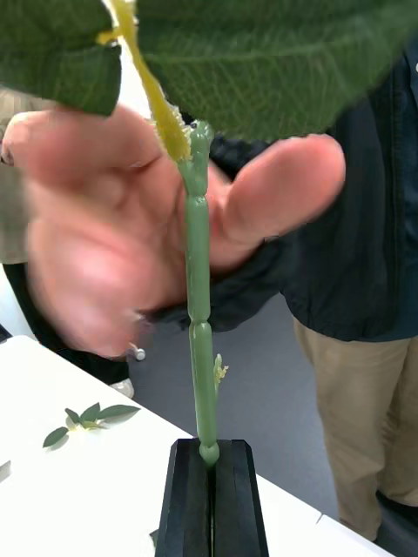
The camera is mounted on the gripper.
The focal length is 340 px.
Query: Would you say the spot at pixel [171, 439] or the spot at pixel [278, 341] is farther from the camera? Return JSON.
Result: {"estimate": "spot at pixel [278, 341]"}
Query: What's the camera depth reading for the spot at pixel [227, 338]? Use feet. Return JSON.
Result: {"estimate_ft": 6.9}
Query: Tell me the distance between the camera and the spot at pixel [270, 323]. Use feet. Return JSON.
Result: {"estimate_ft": 7.2}
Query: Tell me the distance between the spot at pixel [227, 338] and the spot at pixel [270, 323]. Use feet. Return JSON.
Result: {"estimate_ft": 1.0}
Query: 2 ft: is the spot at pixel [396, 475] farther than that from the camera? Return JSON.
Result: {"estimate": true}
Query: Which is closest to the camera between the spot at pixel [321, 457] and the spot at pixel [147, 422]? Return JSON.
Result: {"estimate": "spot at pixel [147, 422]"}
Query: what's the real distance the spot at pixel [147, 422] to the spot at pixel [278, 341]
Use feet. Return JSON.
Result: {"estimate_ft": 4.9}
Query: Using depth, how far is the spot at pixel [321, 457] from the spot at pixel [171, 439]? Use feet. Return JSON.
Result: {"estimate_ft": 3.2}
